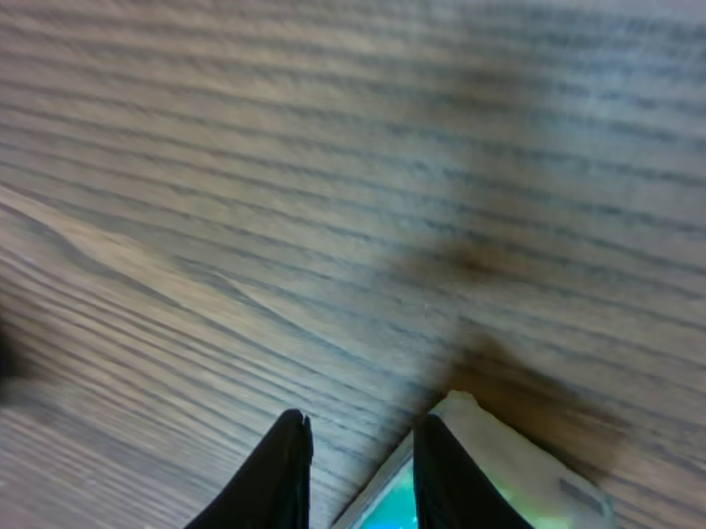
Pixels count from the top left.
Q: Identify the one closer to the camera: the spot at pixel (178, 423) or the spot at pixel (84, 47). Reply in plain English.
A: The nearer one is the spot at pixel (84, 47).
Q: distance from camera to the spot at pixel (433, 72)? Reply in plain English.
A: I'd estimate 114 mm.
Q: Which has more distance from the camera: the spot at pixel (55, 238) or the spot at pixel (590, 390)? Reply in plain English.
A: My answer is the spot at pixel (55, 238).
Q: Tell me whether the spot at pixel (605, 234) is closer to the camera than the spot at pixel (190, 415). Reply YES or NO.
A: YES
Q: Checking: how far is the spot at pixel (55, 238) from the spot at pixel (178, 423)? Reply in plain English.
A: Estimated: 72 mm.
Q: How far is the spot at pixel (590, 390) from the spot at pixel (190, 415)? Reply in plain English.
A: The distance is about 123 mm.
